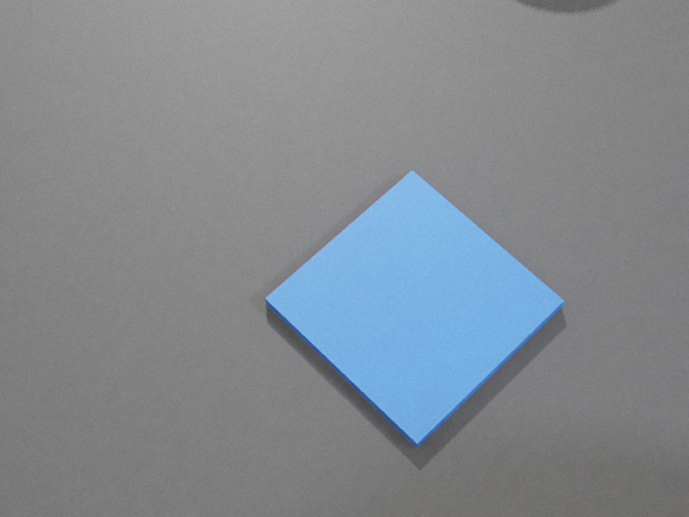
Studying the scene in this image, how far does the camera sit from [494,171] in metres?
0.331

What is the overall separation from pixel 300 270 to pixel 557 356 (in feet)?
0.227

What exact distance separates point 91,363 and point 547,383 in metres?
0.115

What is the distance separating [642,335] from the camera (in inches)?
12.17

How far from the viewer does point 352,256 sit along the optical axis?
0.315 metres

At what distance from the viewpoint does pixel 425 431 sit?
0.294m

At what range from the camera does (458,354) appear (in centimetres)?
30.3

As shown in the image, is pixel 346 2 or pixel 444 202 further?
pixel 346 2

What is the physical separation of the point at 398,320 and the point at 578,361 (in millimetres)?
47

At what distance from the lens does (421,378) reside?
300 millimetres

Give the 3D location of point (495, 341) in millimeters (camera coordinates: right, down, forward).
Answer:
(38, 21, 304)

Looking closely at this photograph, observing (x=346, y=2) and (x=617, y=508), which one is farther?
(x=346, y=2)

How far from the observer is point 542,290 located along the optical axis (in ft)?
1.019

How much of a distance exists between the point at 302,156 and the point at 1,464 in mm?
113

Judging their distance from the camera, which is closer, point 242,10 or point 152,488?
point 152,488

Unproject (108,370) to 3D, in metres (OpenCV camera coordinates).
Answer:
(-0.059, 0.028, 0.305)

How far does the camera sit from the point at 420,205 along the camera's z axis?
0.321 m
